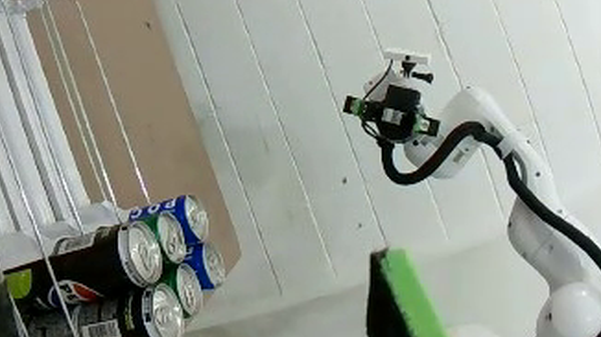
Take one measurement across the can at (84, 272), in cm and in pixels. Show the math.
Real size ~ 5.7 cm
Opposite edges: (74, 235), (93, 301)
Apparent size = sqrt((93 - 74)**2 + (301 - 235)**2) = 69 px
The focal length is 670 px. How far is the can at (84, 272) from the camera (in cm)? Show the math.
Depth = focal length * real size / apparent size = 670 * 5.7 / 69 = 55.3 cm
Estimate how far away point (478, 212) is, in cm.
196.1
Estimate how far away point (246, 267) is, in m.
2.200
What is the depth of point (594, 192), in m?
1.850
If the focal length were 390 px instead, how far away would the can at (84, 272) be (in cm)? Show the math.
Depth = focal length * real size / apparent size = 390 * 5.7 / 69 = 32.2 cm
